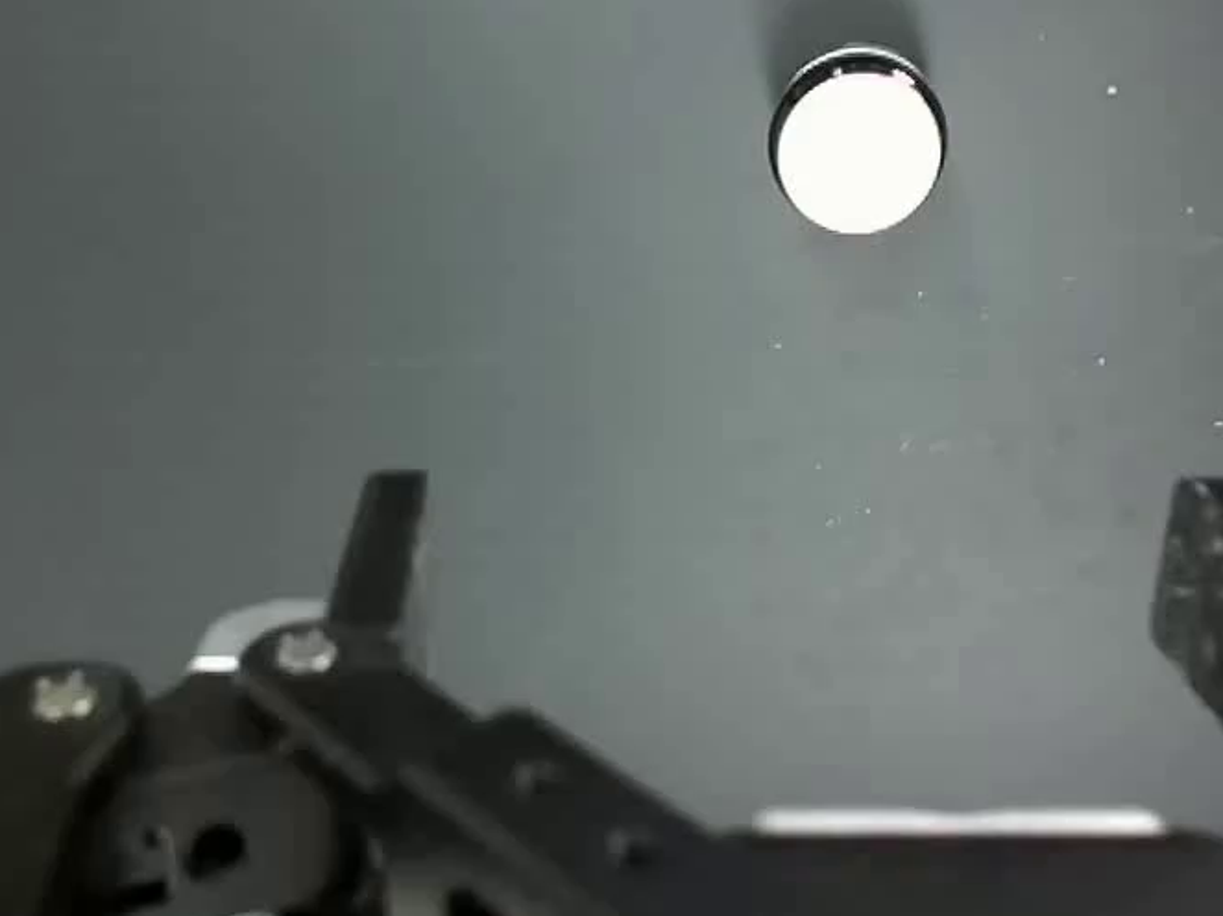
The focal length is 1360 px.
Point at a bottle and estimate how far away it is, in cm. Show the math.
Pixel: (856, 154)
Endpoints: (767, 139), (946, 139)
Span in the image = 946 - 767 = 179 px
Physical span ≈ 6.0 cm
Depth = focal length × physical span / span in the image = 1360 × 6.0 / 179 = 45.6 cm
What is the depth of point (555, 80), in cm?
59.6
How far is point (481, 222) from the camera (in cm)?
62.3
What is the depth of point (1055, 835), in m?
0.097
